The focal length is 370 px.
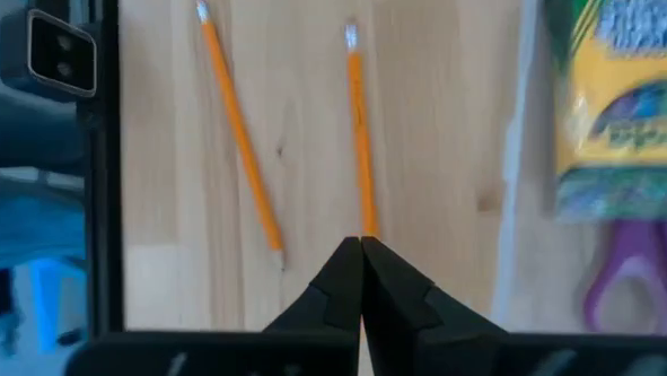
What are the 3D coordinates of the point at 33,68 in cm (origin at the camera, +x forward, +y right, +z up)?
(21.0, -17.7, 7.1)

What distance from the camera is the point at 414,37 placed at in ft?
0.698

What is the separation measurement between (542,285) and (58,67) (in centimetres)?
31.0

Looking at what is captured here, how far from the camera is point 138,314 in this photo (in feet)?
0.797

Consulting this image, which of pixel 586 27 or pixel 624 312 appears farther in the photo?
pixel 624 312

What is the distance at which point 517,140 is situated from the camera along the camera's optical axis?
0.197 meters

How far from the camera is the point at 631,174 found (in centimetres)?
15.0

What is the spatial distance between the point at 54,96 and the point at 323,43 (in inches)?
6.94

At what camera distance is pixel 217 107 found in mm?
239

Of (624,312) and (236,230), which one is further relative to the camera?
(236,230)

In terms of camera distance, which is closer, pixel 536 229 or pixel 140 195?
pixel 536 229

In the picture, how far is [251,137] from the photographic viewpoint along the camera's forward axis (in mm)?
232

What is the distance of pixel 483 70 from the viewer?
20.3 centimetres

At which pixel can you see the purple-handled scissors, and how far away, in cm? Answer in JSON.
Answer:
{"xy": [631, 287], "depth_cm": 18.1}

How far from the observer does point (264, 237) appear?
0.225m

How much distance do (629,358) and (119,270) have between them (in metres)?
0.284

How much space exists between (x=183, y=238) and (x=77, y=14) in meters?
0.182

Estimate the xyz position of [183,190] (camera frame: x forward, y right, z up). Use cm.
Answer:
(24.1, -10.0, -0.2)
